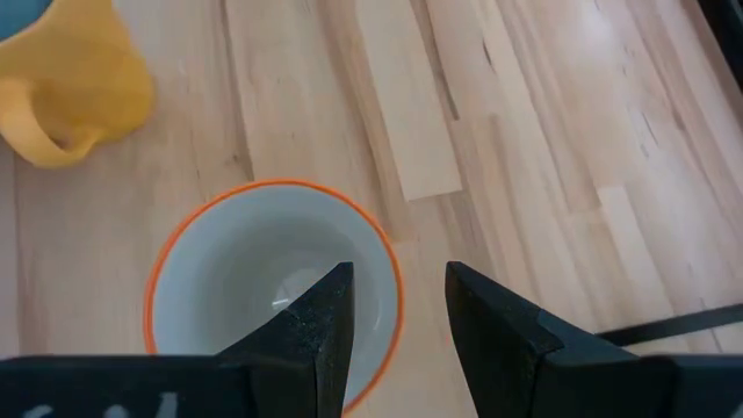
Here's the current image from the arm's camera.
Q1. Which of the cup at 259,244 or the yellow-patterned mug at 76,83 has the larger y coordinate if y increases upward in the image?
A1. the yellow-patterned mug

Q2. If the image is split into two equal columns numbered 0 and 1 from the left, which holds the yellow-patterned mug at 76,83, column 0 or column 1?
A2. column 0

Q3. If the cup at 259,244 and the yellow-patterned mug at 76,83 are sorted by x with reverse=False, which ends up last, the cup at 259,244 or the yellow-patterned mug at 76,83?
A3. the cup

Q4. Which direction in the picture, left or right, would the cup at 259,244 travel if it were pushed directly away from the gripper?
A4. left

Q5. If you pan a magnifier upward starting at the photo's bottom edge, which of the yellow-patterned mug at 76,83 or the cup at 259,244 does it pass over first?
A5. the cup

